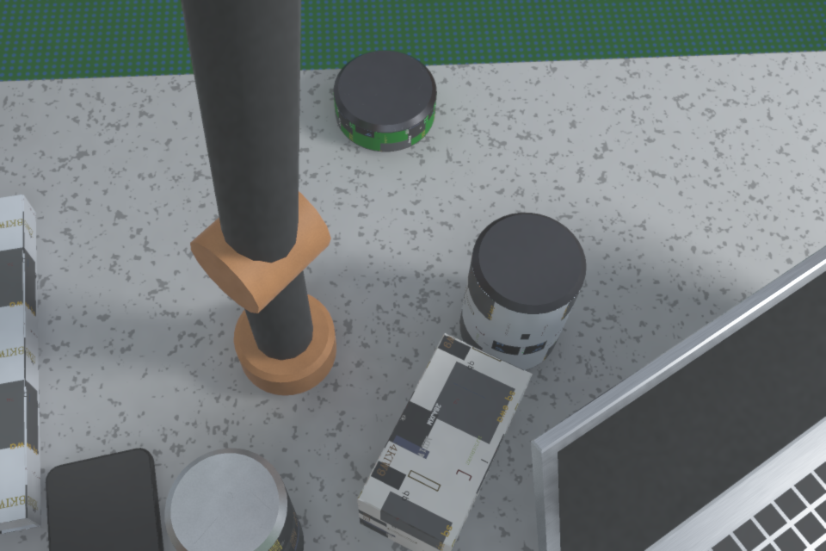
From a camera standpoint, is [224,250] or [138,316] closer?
[224,250]

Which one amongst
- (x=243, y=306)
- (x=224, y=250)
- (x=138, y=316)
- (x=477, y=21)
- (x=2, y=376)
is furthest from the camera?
(x=477, y=21)

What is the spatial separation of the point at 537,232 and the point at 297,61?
273mm

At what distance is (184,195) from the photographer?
2.302 feet

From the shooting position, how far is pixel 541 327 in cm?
56.8

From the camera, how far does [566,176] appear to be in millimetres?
721

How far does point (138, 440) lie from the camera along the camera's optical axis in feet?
2.00

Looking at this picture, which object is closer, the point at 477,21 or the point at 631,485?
the point at 631,485

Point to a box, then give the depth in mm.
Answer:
(442, 448), 538 mm

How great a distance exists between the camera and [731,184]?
2.371 feet

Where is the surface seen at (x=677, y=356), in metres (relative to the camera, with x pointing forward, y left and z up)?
(0.420, -0.127, -0.039)

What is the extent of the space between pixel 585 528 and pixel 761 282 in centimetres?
29.8

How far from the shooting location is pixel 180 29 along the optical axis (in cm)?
194.4

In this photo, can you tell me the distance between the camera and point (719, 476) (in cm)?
56.0

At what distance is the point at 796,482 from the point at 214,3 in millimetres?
510

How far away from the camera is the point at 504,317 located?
559 mm

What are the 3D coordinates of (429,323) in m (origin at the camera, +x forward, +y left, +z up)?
(0.657, -0.013, -0.036)

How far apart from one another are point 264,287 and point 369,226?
22.7cm
